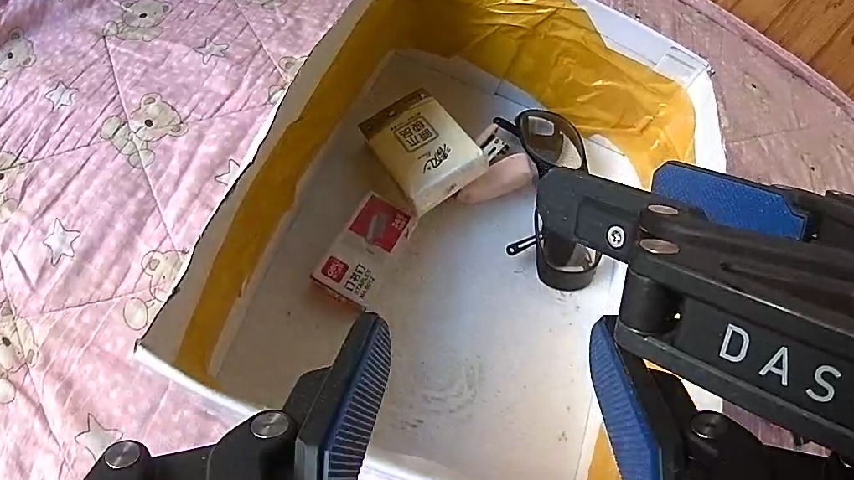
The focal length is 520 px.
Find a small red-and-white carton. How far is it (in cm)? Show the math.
Pixel: (351, 269)
Edges: (338, 234), (389, 264)
Apparent span = √((389 − 338)² + (264 − 234)²) = 59 px
True span ≈ 3.5 cm
Distance = focal length × true span ÷ apparent span = 520 × 3.5 ÷ 59 = 30.8 cm
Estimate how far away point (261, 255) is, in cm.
27.3
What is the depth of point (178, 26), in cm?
35.3
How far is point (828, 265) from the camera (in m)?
0.076
